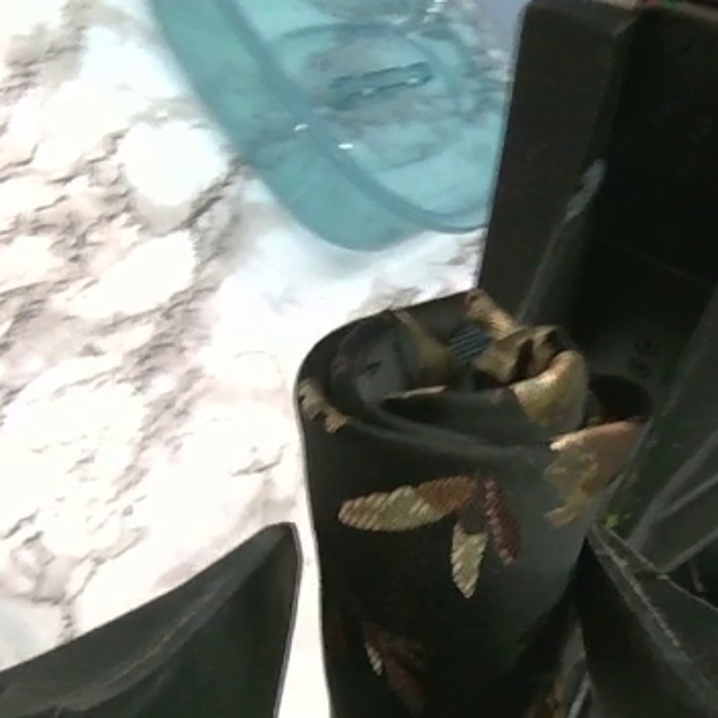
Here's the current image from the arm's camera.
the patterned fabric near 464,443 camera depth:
10.2 centimeters
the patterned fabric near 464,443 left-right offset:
Right by 0.6 centimeters
